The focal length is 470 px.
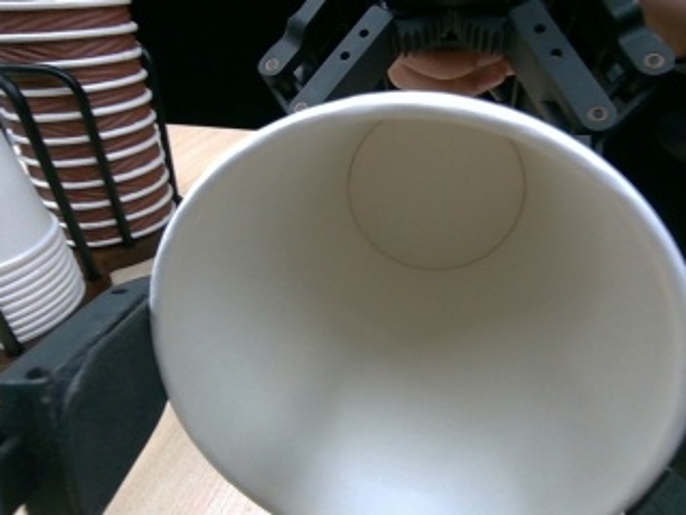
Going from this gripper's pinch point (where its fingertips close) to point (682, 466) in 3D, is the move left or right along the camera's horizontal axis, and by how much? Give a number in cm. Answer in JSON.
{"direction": "right", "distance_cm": 3.3}

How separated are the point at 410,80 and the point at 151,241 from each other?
21.6cm

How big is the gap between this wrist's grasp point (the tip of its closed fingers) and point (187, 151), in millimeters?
424

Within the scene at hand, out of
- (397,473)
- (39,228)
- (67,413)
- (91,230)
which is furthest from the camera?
(91,230)

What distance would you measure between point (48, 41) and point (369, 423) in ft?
0.89

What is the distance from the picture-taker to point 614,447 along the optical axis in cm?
6.3

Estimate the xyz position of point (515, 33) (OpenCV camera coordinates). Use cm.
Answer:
(5.5, -7.1, 14.7)

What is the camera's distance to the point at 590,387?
0.227 ft

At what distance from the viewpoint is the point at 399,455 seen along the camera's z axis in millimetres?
83

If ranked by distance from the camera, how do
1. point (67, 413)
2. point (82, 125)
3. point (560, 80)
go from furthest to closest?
point (82, 125), point (560, 80), point (67, 413)

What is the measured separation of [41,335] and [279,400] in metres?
0.22

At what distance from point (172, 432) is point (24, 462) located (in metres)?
0.17

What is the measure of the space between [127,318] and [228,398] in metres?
0.02

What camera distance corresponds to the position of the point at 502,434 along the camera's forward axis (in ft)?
0.26

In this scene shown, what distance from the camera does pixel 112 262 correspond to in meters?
0.31

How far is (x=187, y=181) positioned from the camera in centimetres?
42.3

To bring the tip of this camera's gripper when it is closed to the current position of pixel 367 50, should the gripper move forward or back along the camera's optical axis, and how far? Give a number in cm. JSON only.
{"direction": "forward", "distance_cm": 4.3}

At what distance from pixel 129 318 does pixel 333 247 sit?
0.04 metres

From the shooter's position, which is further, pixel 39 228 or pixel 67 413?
pixel 39 228

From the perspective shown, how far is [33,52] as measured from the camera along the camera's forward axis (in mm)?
246

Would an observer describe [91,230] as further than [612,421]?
Yes

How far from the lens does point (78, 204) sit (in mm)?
292

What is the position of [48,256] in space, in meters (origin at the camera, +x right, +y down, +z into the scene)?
(-0.151, -0.001, 0.238)

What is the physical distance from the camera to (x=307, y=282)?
91 mm

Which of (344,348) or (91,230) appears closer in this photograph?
(344,348)

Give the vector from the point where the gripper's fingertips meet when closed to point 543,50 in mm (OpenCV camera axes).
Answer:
(50, -70, 26)

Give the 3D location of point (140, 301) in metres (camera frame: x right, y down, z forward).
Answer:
(-0.030, 0.007, 0.070)
